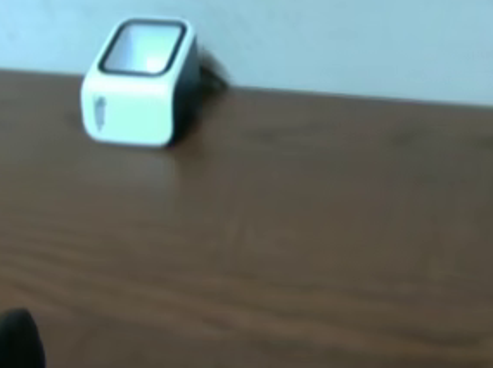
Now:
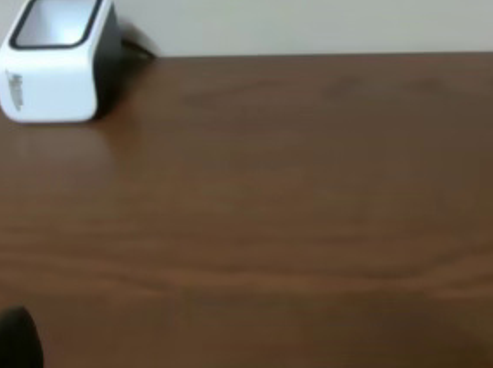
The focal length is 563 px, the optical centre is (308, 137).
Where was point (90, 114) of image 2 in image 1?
[165, 141]
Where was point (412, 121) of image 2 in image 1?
[476, 180]
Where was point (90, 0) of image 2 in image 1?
[175, 31]
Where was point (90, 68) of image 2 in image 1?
[170, 98]
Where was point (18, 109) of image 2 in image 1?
[99, 129]
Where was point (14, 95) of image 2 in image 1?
[97, 116]
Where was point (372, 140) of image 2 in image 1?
[435, 196]
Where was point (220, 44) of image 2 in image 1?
[291, 80]
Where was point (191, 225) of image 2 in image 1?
[253, 265]
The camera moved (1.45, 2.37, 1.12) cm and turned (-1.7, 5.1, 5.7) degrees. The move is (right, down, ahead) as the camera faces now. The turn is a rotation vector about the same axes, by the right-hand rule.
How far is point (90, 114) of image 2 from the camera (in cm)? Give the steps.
Same point in image 1: (165, 141)
Lens distortion: small
Corrected for the turn = (165, 141) rotated by (1.7, -5.1, -5.7) degrees = (111, 141)
Disparity in y = 141 - 114 = 27 px
Pixels from centre = 141 - 137 = 4 px
Depth = (focal length * move down - pixels from centre * move ahead) / disparity = (563 * 2.37 - 4 * 1.12) / 27 = (1334.31 - 4.48) / 27 = 1329.83 / 27 = 49.3 cm
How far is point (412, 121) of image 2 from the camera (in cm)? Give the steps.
Same point in image 1: (476, 180)
Lens distortion: small
Corrected for the turn = (476, 180) rotated by (1.7, -5.1, -5.7) degrees = (425, 148)
Disparity in y = 148 - 121 = 27 px
Pixels from centre = 148 - 137 = 11 px
Depth = (focal length * move down - pixels from centre * move ahead) / disparity = (563 * 2.37 - 11 * 1.12) / 27 = (1334.31 - 12.32) / 27 = 1321.99 / 27 = 49.0 cm
